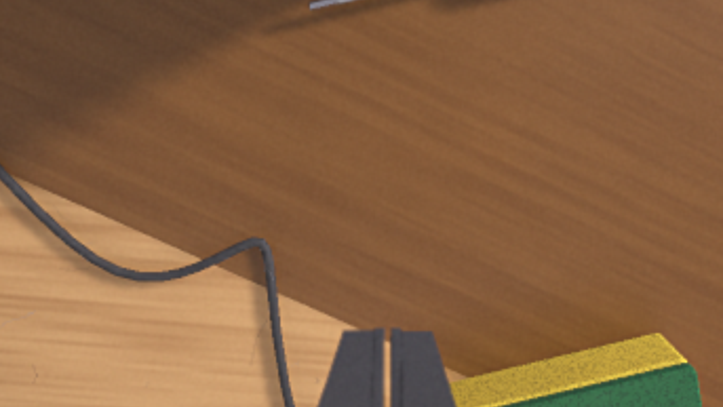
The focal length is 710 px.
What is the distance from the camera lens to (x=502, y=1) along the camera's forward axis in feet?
0.83

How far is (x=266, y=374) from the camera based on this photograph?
28.7cm

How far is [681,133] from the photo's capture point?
0.26m

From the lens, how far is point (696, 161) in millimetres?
265

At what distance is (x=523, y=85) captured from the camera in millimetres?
259

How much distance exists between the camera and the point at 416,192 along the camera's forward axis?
26.9cm

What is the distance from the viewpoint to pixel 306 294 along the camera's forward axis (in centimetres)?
27.8

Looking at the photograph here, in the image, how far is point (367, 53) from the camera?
10.13 inches
